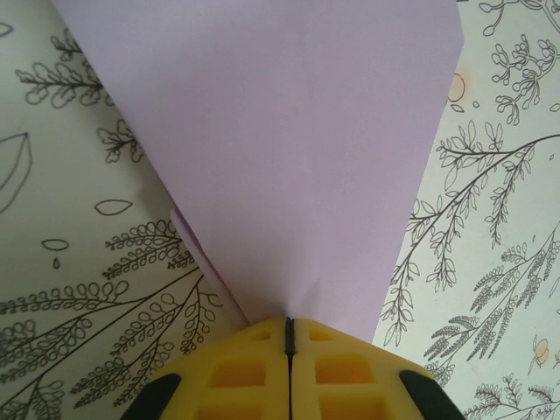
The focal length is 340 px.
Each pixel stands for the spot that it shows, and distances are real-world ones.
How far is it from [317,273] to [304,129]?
40mm

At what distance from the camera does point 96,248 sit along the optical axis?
2.84 inches

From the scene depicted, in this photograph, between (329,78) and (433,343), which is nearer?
(329,78)

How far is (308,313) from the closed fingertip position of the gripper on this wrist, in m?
0.008

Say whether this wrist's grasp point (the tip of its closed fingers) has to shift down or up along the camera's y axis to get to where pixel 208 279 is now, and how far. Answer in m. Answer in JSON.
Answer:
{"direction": "up", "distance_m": 0.017}

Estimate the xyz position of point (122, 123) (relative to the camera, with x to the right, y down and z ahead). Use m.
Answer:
(-0.034, -0.018, 0.071)

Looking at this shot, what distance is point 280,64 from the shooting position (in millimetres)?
82

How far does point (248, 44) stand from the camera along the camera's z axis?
0.08 m

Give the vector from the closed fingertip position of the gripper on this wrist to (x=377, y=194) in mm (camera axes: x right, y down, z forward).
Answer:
(26, -39, 8)

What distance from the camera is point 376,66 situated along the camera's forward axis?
0.312 ft

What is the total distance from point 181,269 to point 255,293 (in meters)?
0.02

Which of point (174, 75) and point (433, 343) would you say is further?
point (433, 343)

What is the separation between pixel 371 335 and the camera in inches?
4.34

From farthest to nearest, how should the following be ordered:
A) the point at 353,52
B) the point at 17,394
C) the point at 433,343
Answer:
the point at 433,343
the point at 353,52
the point at 17,394

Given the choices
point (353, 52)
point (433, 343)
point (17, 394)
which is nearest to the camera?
point (17, 394)

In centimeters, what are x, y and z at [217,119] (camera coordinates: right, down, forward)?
(-1.5, -2.1, 7.7)

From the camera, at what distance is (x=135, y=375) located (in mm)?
80

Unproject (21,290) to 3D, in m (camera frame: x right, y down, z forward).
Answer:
(-0.052, 0.016, 0.067)

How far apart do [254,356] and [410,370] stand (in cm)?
3.1

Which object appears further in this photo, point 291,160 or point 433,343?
point 433,343

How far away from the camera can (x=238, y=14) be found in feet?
0.25

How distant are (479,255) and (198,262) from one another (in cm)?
10.6

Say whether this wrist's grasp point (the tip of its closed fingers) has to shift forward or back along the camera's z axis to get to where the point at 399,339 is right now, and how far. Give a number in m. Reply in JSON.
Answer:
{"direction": "forward", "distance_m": 0.023}

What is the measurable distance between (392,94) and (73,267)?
0.09 m

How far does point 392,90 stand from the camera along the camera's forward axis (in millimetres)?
99

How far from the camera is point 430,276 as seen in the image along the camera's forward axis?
0.12 m

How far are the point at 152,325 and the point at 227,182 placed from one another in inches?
1.50
